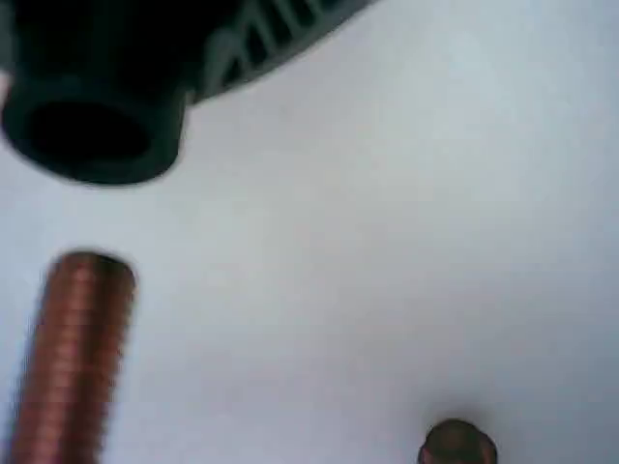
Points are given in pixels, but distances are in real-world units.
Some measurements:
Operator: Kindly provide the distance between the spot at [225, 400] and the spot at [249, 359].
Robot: approx 19 millimetres
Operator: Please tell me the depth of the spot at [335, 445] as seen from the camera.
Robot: I'd estimate 186 millimetres.
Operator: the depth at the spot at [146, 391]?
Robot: Roughly 187 millimetres from the viewpoint.
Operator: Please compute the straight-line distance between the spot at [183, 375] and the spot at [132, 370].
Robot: About 22 millimetres apart.
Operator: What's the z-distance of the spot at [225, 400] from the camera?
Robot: About 187 millimetres.
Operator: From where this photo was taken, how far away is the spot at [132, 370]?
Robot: Its depth is about 191 millimetres.
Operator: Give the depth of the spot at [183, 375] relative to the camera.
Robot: Roughly 191 millimetres.
